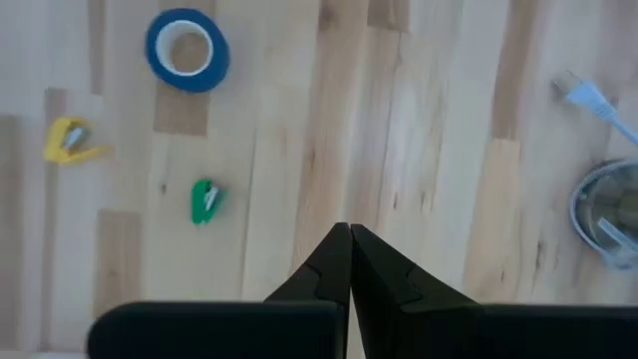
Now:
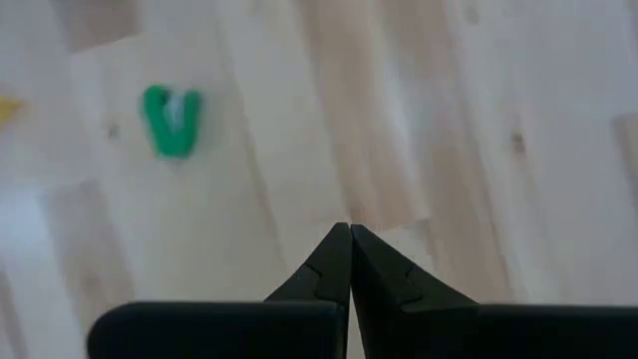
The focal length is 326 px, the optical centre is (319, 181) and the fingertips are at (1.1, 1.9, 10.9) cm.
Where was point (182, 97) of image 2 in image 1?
[218, 190]
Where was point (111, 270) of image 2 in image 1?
[130, 273]
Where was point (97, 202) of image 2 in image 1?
[136, 229]
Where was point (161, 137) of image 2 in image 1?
[196, 210]
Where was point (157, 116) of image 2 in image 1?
[198, 197]
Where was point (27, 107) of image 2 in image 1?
[114, 151]
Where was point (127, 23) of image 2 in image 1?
[199, 125]
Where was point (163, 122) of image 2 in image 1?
[201, 202]
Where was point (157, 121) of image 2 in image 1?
[197, 200]
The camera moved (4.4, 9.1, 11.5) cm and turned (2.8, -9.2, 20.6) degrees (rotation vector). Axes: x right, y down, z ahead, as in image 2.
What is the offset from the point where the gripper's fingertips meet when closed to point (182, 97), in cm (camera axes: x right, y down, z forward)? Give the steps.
In image 1: (218, 190)
Lens distortion: small
With the camera's turn undone = (218, 190) rotated by (-2.8, 9.2, -20.6) degrees = (284, 230)
Parallax in y = 230 - 97 = 133 px
Pixels from centre = 230 - 181 = 49 px
Depth = (focal length × move down - pixels from centre × move ahead) / parallax = (326 × 9.1 - 49 × 11.5) / 133 = (2966.6 - 563.5) / 133 = 2403.1 / 133 = 18.1 cm
Right of the camera = (x - centre x) × depth / focal length = (182 - 319) × 18.1 / 326 = -7.6 cm
Down from the camera = (y - centre y) × depth / focal length = (97 - 181) × 18.1 / 326 = -4.7 cm
From the fingertips = (right, down, depth) - fingertips = (-7.6, -4.7, 18.1) - (1.1, 1.9, 10.9) = (-8.7, -6.6, 7.2) cm
Is that point where the fingertips would close? no
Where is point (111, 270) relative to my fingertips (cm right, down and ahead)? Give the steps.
In image 1: (130, 273)
Lens distortion: small
With the camera's turn undone = (130, 273) rotated by (-2.8, 9.2, -20.6) degrees = (234, 333)
Parallax in x = 234 - 111 = 123 px
Pixels from centre = 234 - 319 = -85 px
Depth = (focal length × move right - pixels from centre × move ahead) / parallax = (326 × 4.4 - (-85) × 11.5) / 123 = (1434.4 - (-977.5)) / 123 = 2411.9 / 123 = 19.6 cm
Right of the camera = (x - centre x) × depth / focal length = (111 - 319) × 19.6 / 326 = -12.5 cm
Down from the camera = (y - centre y) × depth / focal length = (270 - 181) × 19.6 / 326 = 5.4 cm
From the fingertips = (right, down, depth) - fingertips = (-12.5, 5.4, 19.6) - (1.1, 1.9, 10.9) = (-13.6, 3.5, 8.7) cm
Is that point where the fingertips would close? no
